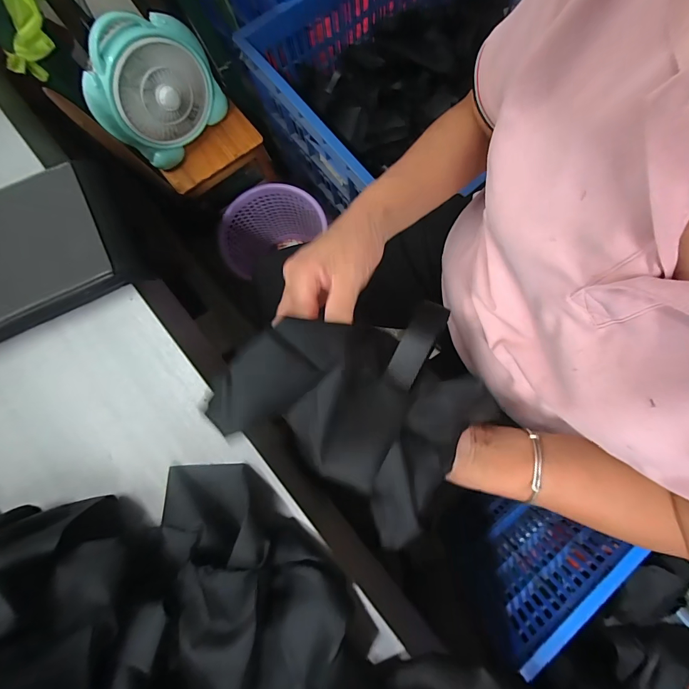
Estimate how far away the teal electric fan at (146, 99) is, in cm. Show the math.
Edges: (92, 24), (203, 132)
Actual size ≈ 30.3 cm
Size in pixels = √((203 - 92)² + (132 - 24)²) = 155 px
Focal length ≈ 370 px
Depth = focal length × actual size / size in pixels = 370 × 30.3 / 155 = 72.3 cm
